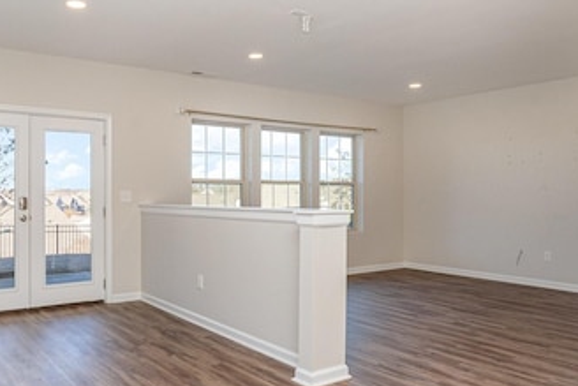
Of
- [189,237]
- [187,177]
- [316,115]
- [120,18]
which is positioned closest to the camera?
[120,18]

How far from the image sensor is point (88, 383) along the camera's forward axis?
300cm

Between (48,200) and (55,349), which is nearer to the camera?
(55,349)

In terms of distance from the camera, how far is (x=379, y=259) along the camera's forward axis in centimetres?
789

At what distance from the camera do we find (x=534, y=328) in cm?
464

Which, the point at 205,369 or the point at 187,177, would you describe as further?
the point at 187,177

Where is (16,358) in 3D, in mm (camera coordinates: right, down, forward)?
(-1878, 1139, 3382)

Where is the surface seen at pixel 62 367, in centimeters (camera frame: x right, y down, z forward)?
(-149, 114, 324)

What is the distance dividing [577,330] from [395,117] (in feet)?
14.1

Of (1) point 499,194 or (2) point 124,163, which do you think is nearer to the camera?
(2) point 124,163

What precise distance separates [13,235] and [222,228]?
2099 mm

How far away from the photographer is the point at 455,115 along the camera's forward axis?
760cm

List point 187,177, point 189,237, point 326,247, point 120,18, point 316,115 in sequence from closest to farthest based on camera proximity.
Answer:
point 326,247
point 120,18
point 189,237
point 187,177
point 316,115

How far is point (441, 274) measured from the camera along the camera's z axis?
301 inches

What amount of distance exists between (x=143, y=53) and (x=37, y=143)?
1.33 m

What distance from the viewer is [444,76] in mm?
6212

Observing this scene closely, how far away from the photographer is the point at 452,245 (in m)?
7.66

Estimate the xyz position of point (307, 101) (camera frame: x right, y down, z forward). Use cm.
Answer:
(22, -123, 700)

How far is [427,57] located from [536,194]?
262 cm

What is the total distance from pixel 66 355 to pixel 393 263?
5.58m

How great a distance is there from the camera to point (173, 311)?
476 cm

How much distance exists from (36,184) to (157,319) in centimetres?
174

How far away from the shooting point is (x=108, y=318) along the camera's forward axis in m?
4.55
